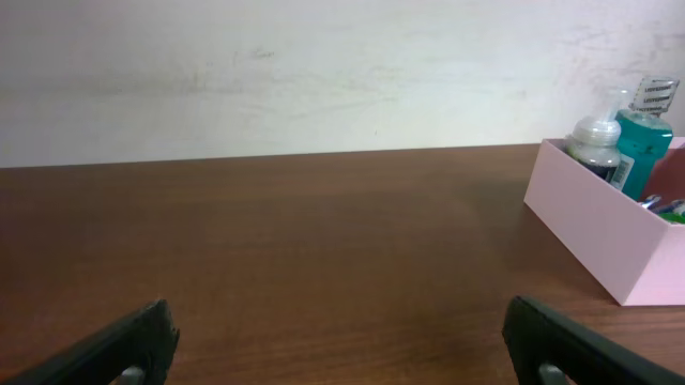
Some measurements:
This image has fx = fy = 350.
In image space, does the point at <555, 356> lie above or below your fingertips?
below
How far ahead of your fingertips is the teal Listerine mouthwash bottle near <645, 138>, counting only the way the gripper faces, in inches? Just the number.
10.9
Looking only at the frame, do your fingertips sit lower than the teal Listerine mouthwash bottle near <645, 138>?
yes
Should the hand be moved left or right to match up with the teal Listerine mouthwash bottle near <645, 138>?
right
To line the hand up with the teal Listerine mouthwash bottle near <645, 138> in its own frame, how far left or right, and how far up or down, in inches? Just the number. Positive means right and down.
[12.4, 1.3]
